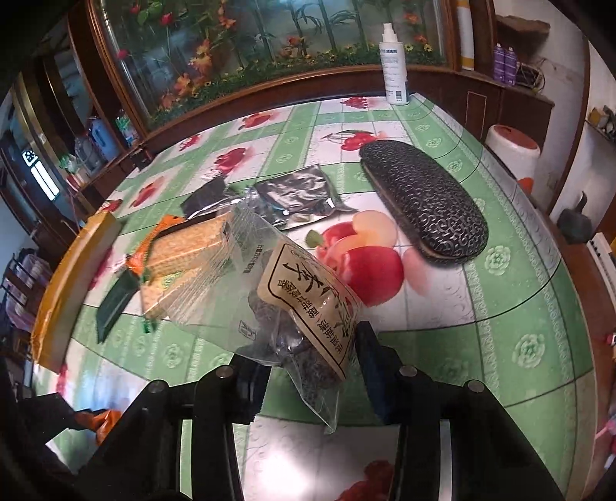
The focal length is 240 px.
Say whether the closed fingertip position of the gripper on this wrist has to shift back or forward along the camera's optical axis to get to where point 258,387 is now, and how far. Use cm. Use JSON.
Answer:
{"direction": "back", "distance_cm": 4.9}

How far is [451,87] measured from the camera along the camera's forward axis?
30.35 inches

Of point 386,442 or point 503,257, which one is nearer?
point 386,442

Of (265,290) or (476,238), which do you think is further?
(476,238)

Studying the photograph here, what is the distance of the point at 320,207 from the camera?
0.190 metres

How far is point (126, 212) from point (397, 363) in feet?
1.645

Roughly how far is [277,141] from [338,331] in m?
0.330

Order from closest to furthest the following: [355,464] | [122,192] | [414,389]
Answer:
1. [414,389]
2. [355,464]
3. [122,192]

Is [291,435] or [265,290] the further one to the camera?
[291,435]

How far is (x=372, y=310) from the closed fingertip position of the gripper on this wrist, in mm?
42

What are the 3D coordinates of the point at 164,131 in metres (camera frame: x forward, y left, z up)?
(1.019, 0.881, 0.787)

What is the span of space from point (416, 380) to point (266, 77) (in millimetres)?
1298

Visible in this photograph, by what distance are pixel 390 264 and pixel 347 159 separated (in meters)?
0.155

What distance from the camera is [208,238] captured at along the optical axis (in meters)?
0.167

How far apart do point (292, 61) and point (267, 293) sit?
48.70 inches

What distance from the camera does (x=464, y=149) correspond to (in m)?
0.191

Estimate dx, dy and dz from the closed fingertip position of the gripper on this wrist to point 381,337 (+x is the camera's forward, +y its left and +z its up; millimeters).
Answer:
(8, -40, -7)

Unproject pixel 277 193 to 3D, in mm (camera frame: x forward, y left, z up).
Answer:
(201, 33, 63)

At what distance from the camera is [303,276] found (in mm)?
90

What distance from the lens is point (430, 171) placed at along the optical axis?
0.523 feet

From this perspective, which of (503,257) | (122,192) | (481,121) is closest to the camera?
(503,257)

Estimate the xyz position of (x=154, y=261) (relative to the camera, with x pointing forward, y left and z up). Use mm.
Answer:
(168, 135, 4)

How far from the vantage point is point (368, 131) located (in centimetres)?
29.6

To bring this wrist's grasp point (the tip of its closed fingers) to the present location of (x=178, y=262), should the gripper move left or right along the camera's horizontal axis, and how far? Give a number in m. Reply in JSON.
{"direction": "left", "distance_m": 0.111}

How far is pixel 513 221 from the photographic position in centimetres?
12.0

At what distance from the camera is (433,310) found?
0.138m

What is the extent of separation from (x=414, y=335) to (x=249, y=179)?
0.258 m
